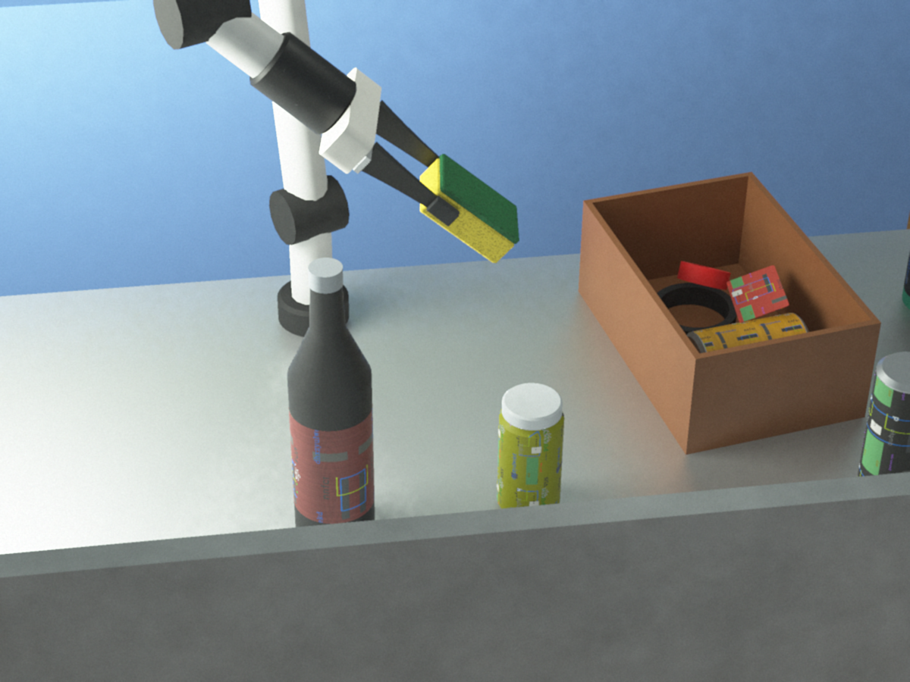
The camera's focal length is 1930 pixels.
Taking depth into account, what's the distance between the card near (757, 294) and the sponge near (476, 209)? Tell me briefly.
Approximately 0.45 m.
How far is the jar near (530, 446) from the surface at (276, 225)? Tell me briefly.
roughly 0.42 m
Depth estimate for the sponge near (476, 209), please. Tell me briefly.
1.71 m from the camera.
For the log: distance between the surface at (445, 549) and the bottle near (331, 411)? Answer in a sentence.
It comes to 0.59 m.
Guess how far the bottle near (331, 411) is from the lens. Tell me briefly.
Maybe 1.71 m.
How far is the jar near (530, 446) from me, looking through this camera? Tell me briefly.
Depth: 1.79 m.
Find the difference in distance from the camera, the card near (757, 294) versus the surface at (443, 524). Answer in a sentence.
It's 0.91 m farther away.
Would you say the surface at (290, 645) lies more than 2 m from where the camera is? True or false?
false
